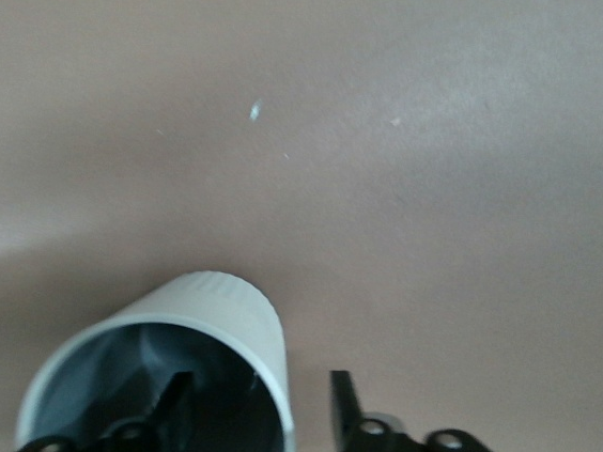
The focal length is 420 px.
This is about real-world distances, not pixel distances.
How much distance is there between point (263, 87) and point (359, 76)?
47 millimetres

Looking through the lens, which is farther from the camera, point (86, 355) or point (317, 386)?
point (317, 386)

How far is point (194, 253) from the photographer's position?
0.21 m

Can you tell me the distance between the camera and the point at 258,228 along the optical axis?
206 mm

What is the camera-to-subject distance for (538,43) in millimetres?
207

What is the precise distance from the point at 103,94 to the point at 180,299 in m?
0.11

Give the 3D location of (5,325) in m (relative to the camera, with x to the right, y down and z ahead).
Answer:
(-0.150, 0.051, 0.202)

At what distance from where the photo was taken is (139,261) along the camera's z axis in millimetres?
204

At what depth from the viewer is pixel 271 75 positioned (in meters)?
0.20

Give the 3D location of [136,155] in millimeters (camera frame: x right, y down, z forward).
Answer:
(-81, -35, 201)

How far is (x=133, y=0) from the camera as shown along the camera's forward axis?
19.6 centimetres

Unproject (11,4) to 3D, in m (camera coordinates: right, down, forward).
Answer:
(-0.137, -0.104, 0.193)

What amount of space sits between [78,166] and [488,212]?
0.673 feet

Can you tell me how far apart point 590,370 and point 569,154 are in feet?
0.37

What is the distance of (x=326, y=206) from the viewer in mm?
207

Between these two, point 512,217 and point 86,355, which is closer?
point 86,355

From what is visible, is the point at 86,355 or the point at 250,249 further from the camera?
the point at 250,249

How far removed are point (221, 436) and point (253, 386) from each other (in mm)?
29

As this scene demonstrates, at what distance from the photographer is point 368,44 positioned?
7.99 inches

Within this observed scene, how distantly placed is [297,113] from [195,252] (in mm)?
85

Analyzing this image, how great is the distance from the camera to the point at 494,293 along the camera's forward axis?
21.4 cm
